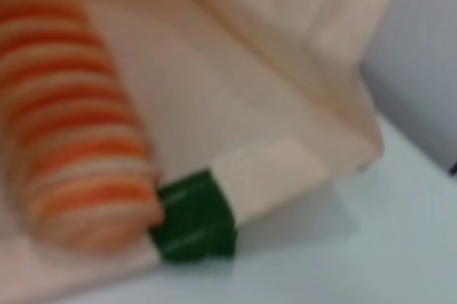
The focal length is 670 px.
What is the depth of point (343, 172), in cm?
35.4
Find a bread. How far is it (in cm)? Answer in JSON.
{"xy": [56, 116], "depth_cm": 29.0}
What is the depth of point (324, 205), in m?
0.342
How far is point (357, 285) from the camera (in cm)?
31.8
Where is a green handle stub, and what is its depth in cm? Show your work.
Pixel: (195, 217)
Endpoints: (184, 179), (198, 262)
Size in the image = √((198 − 184)² + (262 − 179)²) = 84 px
True size ≈ 3.9 cm
Depth = focal length × true size / size in the image = 670 × 3.9 / 84 = 31.1 cm
